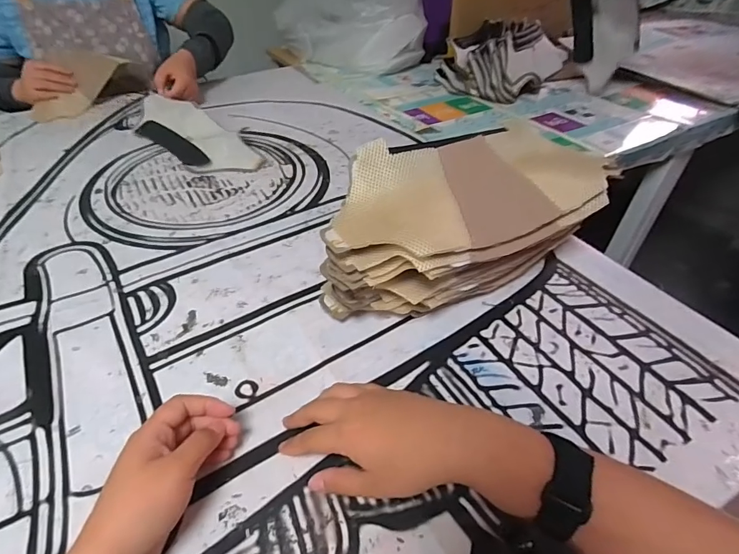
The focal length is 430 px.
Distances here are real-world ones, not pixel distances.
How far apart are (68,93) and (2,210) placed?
1.449 ft

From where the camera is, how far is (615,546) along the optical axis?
0.874ft

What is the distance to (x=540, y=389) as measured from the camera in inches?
16.50

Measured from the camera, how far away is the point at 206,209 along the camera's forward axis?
631mm

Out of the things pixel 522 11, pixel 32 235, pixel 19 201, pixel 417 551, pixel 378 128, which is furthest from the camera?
pixel 522 11

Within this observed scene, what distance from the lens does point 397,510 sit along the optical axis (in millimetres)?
333

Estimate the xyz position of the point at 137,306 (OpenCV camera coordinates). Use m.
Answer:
(-0.269, 0.033, 0.482)

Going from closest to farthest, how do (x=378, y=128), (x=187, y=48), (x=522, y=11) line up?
(x=378, y=128) < (x=187, y=48) < (x=522, y=11)

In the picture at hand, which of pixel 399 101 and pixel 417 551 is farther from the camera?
pixel 399 101

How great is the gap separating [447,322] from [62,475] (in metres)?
0.379

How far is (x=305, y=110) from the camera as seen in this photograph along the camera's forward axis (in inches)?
38.84

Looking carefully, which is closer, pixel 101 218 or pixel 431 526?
pixel 431 526

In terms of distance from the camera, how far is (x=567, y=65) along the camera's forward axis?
1.160 m

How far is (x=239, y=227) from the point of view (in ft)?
1.963

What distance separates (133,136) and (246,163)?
27.9 centimetres

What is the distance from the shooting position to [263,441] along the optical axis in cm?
36.6

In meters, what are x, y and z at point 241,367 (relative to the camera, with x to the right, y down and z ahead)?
(-0.128, 0.090, 0.423)

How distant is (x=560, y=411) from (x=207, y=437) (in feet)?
0.999

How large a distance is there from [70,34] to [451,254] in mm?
1201

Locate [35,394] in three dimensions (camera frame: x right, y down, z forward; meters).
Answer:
(-0.320, 0.113, 0.394)

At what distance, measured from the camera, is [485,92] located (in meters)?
1.044

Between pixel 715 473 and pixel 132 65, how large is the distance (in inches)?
53.79
